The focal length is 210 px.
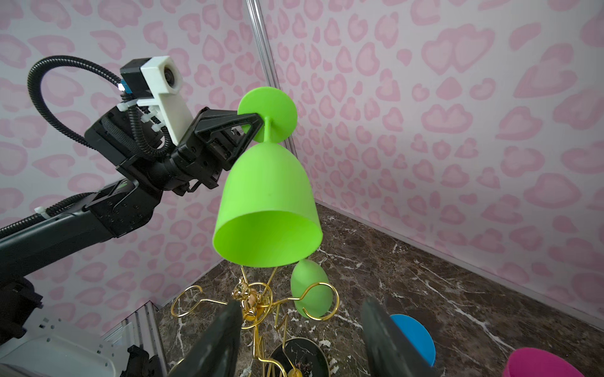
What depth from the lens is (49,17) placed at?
0.475 meters

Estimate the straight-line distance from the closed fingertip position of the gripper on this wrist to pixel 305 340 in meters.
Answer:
0.506

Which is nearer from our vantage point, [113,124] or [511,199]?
[113,124]

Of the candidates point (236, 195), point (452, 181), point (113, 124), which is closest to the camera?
point (236, 195)

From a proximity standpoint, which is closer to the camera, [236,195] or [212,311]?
[236,195]

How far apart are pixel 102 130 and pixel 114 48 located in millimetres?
463

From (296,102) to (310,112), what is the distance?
2.94 inches

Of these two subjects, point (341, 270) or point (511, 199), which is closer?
point (511, 199)

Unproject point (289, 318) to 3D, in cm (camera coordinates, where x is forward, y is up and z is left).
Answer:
(58.3, -33.2, 3.0)

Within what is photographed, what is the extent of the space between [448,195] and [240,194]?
599 millimetres

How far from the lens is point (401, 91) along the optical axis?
529 mm

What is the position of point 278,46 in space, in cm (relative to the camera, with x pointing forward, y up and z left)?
(75.0, 47.7, 7.9)

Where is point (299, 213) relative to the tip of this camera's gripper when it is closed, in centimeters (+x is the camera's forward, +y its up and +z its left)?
(4.1, 3.6, -0.1)

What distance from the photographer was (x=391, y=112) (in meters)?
0.569

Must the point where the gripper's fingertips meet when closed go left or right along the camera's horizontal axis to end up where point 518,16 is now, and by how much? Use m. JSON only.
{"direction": "right", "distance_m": 0.358}

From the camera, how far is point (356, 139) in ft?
2.280

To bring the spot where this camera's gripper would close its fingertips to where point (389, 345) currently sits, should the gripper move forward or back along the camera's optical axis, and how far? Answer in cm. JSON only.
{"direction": "back", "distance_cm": 2.8}

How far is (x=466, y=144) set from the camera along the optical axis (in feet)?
1.559

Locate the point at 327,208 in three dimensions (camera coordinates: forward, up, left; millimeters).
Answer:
(927, -77, -120)

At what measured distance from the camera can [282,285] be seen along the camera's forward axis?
0.669 m

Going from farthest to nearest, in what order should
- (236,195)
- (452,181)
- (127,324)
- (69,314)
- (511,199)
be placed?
(127,324)
(69,314)
(452,181)
(511,199)
(236,195)

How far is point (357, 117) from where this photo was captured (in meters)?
0.655

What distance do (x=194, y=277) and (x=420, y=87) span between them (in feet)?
3.151

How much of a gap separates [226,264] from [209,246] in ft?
0.375

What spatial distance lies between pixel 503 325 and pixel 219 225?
0.639 metres

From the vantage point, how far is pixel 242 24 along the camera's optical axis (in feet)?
2.386

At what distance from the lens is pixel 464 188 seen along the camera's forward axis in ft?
1.710
